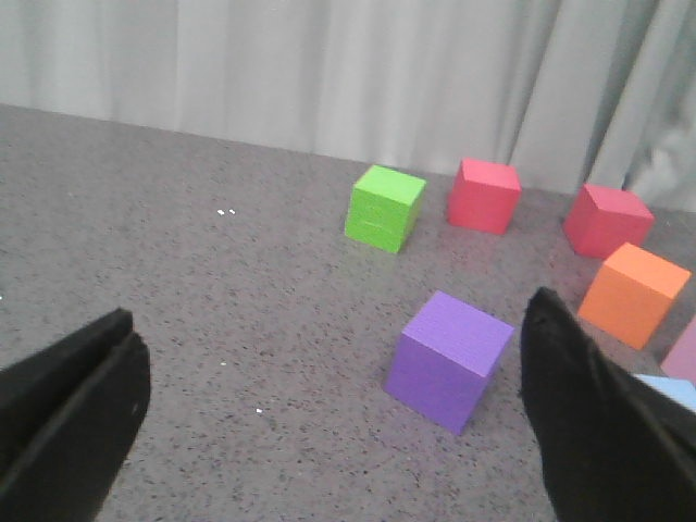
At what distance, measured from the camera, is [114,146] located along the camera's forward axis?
2.096 feet

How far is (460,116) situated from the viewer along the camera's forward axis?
67.5cm

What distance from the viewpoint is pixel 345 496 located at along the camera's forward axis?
31.6cm

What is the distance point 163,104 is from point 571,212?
0.518 metres

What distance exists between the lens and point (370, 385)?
0.388 meters

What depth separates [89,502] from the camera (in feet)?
0.257

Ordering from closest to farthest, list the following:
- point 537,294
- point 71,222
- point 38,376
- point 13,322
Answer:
1. point 38,376
2. point 537,294
3. point 13,322
4. point 71,222

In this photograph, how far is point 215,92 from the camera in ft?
2.209

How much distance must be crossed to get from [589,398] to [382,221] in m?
0.443

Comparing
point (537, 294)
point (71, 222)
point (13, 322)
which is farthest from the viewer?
point (71, 222)

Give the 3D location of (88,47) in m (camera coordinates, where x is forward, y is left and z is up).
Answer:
(0.653, 0.316, 0.230)

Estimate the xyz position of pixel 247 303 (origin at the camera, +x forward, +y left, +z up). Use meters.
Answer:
(0.441, 0.084, -0.055)

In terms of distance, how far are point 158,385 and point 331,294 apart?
0.163 meters

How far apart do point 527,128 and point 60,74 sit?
0.588 m

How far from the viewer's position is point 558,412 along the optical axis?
0.089 m

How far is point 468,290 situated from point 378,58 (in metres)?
0.309

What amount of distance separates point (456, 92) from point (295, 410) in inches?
17.74

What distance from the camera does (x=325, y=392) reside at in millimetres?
377

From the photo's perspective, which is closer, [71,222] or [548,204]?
[71,222]

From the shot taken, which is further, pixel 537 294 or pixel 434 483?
pixel 434 483

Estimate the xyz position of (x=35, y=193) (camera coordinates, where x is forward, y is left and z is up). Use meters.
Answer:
(0.532, 0.310, 0.043)

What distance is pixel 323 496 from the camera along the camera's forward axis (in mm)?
314

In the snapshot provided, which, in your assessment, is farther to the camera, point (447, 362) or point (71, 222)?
point (71, 222)
